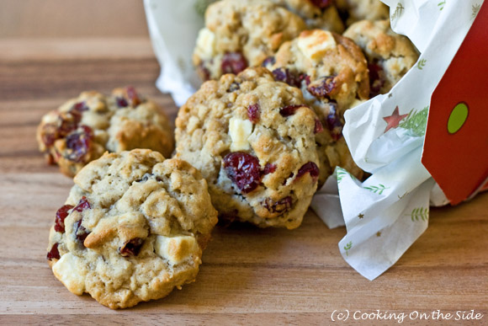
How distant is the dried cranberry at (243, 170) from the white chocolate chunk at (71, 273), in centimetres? 7.2 centimetres
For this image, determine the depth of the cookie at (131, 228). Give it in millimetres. 280 millimetres
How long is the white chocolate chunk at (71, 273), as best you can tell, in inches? 0.6 inches
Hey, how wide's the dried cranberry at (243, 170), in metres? 0.013 metres
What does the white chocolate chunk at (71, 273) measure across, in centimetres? 1.0 centimetres
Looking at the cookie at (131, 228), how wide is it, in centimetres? 6.2 centimetres
